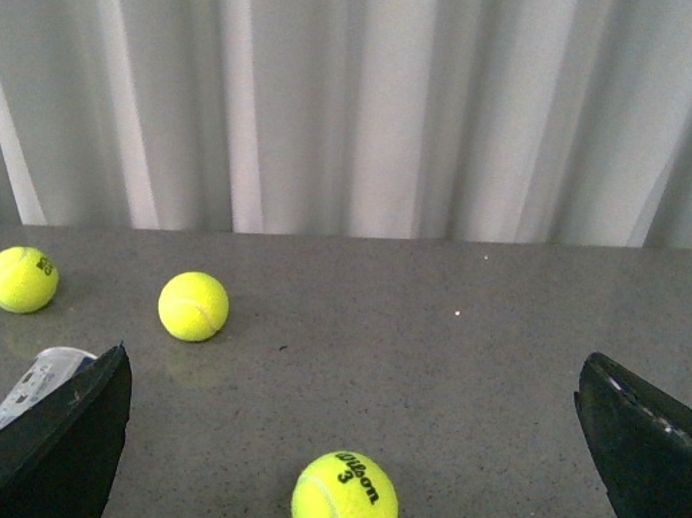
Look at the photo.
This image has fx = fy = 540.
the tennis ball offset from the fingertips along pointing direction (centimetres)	12.1
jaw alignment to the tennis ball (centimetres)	right by 1.7 and down by 22.3
